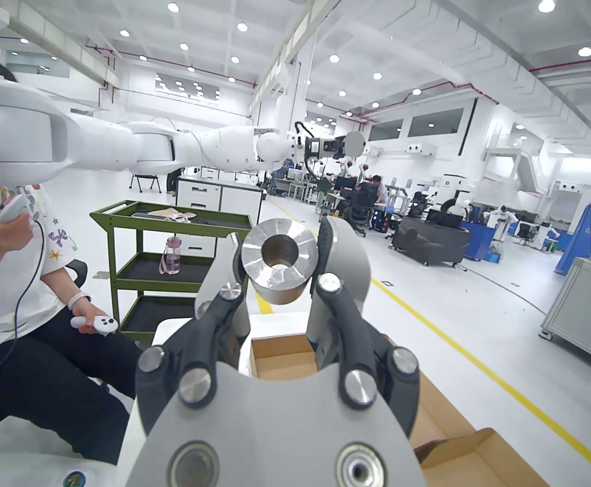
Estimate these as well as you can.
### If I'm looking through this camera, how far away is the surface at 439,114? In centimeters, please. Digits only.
570

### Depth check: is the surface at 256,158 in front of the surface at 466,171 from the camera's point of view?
yes

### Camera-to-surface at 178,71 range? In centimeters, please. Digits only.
630

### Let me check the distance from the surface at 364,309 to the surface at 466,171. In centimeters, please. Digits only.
533

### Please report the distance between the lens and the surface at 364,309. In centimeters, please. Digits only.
192

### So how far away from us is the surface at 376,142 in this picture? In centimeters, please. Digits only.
687

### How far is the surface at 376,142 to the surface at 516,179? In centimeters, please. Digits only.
376

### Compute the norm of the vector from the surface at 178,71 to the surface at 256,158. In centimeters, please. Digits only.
798

